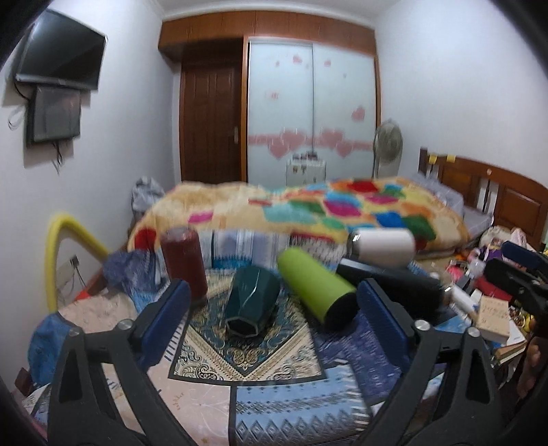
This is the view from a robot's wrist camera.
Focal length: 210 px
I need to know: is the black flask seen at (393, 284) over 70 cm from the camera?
no

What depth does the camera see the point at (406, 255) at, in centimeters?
About 35.9 cm from the camera.

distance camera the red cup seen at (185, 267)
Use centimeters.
Depth: 27.2 cm.

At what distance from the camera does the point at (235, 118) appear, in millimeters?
I'd estimate 2451 mm.

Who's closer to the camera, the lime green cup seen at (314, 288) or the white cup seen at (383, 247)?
The lime green cup is in front.

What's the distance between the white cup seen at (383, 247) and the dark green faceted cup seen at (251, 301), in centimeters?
About 26.6 cm, straight-line.

